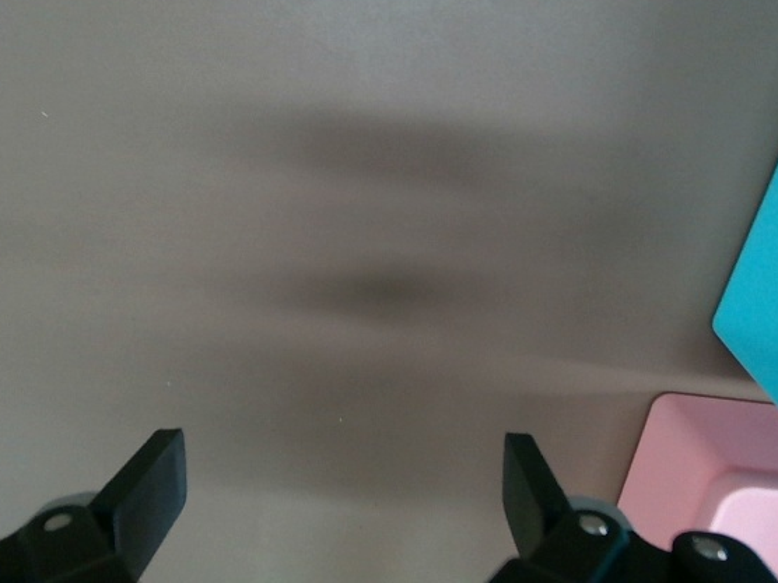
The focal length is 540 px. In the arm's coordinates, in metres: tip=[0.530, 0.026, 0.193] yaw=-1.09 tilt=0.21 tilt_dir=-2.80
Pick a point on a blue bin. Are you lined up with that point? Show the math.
Blue bin: pixel (771, 318)
Where the gripper would land: (373, 246)
Gap right in the image ≈ 0.227 m
Gap up in the image ≈ -0.028 m
Image right, in the arm's axes = (cos(yaw), sin(yaw)) = (cos(-1.09), sin(-1.09)) = (0.462, -0.887)
Image up, in the arm's axes = (-sin(yaw), cos(yaw)) = (0.887, 0.462)
Move = gap right × image right + gap up × image up = 0.227 × (0.462, -0.887) + (-0.028) × (0.887, 0.462) = (0.080, -0.214) m
Goal = tip + move = (0.530, 0.026) + (0.080, -0.214) = (0.610, -0.188) m
Length of the move = √(0.080² + (-0.214)²) = 0.228 m
Lined up (within 0.02 m)? 0.228 ≥ 0.02, so no
